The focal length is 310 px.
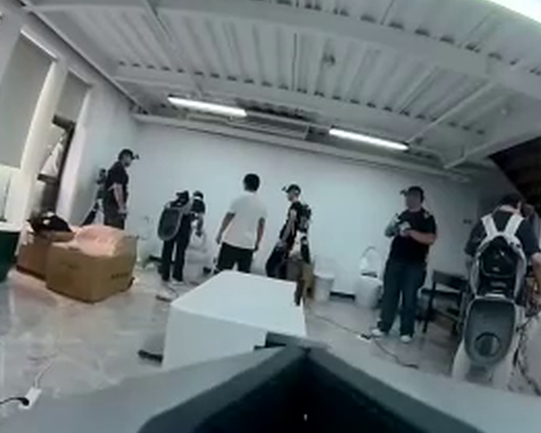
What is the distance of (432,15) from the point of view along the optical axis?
195.2 cm

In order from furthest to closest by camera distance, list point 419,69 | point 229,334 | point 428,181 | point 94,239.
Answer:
point 428,181
point 94,239
point 419,69
point 229,334

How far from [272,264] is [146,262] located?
86.89 inches

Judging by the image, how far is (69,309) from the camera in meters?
2.518

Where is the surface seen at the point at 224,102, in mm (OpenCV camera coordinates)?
(-683, -1660, 4406)

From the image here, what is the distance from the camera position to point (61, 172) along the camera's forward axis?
4143 millimetres

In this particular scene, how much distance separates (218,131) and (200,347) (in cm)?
370.9

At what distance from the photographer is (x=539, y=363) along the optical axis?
74.36 inches

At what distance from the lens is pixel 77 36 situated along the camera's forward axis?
314.8 cm

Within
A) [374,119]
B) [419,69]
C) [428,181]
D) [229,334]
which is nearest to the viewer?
[229,334]

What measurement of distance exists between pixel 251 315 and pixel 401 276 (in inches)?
84.94

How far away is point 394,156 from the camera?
14.518 ft

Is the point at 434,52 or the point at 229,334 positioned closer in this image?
the point at 229,334

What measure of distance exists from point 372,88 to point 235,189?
2.515 m

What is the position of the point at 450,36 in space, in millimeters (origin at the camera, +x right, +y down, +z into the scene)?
(1481, -1502, 2117)

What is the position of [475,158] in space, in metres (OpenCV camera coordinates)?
(2.999, -0.836, 3.985)

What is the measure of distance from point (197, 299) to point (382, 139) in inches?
132.62

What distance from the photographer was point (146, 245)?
16.380 feet

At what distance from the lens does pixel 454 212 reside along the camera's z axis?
14.599ft

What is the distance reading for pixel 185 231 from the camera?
4.079 meters

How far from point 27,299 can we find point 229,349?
214.2cm

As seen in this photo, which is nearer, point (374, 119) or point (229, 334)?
point (229, 334)

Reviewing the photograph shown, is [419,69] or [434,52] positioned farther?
[419,69]
